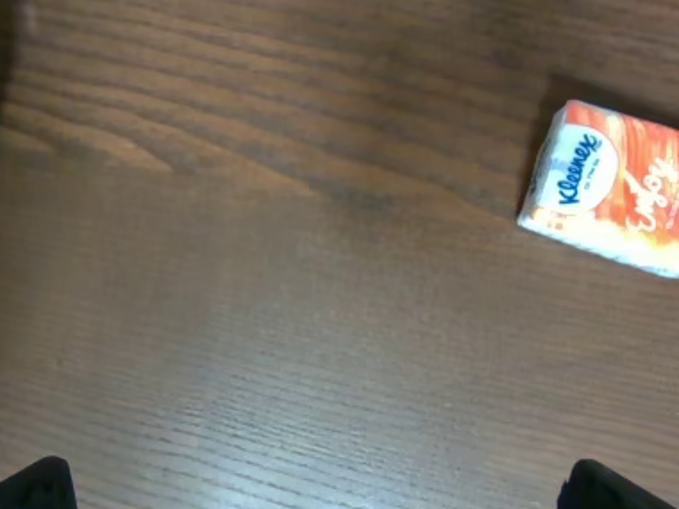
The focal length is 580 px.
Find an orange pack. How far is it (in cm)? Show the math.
Pixel: (633, 190)
Edge pixels: (612, 257), (655, 123)
Apparent size = √((655 − 612)² + (257 − 123)²) = 141 px
True size ≈ 5.6 cm
Distance from the camera = focal length × true size / apparent size = 580 × 5.6 / 141 = 23.0 cm
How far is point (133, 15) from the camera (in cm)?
28.2
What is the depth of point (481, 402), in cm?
26.5
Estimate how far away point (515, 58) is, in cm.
26.3
